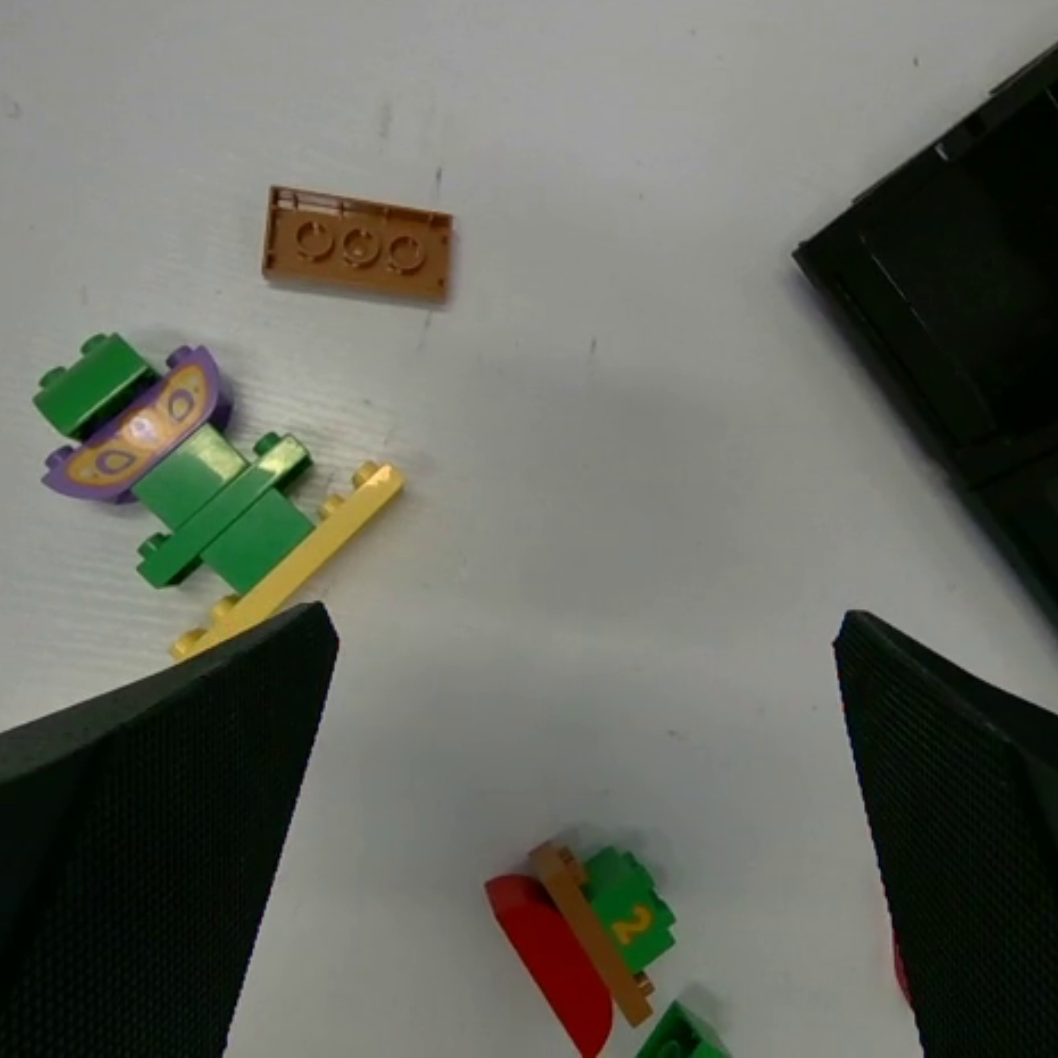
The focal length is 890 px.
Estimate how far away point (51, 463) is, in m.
0.27
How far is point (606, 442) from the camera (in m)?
0.35
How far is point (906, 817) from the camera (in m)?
0.12
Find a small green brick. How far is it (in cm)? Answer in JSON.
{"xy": [80, 397], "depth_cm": 26.5}
